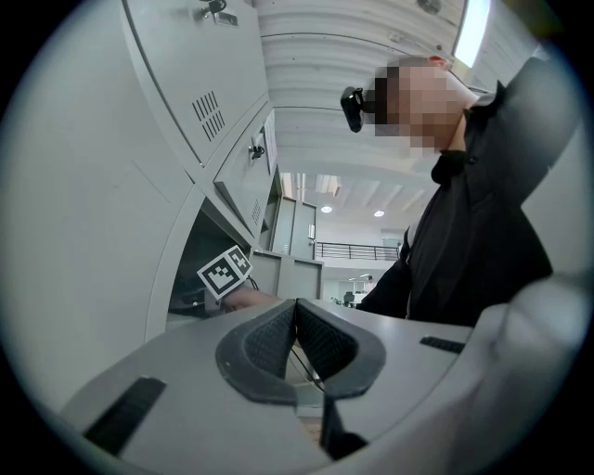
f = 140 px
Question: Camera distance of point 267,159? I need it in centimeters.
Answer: 45.5 cm

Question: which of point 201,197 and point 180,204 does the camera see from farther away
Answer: Point 201,197

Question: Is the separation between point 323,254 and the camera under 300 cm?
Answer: Nope

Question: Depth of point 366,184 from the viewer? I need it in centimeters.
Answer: 435.7 cm

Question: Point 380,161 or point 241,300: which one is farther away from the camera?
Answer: Point 380,161

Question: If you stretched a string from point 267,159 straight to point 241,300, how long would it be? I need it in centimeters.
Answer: 44.8 cm

